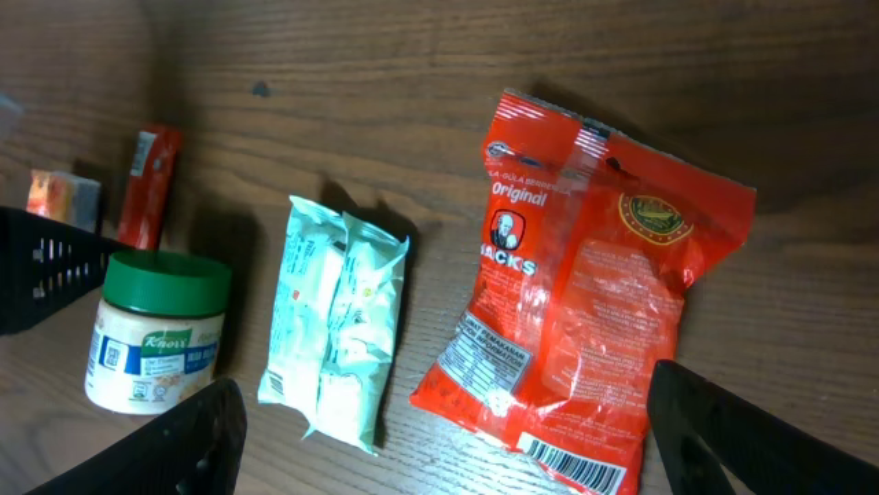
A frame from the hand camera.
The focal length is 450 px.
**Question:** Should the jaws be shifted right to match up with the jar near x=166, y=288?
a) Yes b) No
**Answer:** b)

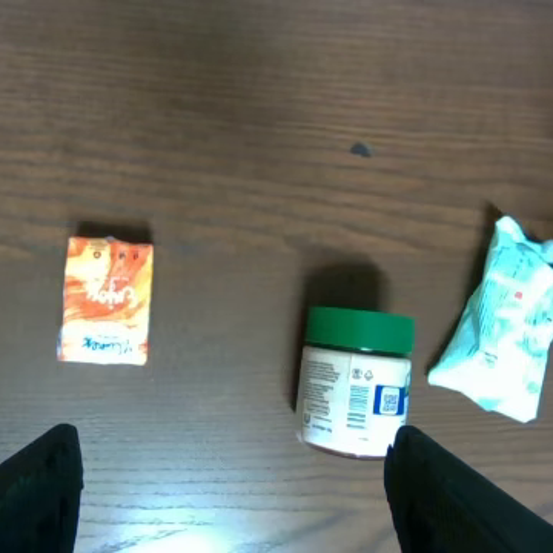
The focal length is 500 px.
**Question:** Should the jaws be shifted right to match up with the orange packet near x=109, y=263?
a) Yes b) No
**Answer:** b)

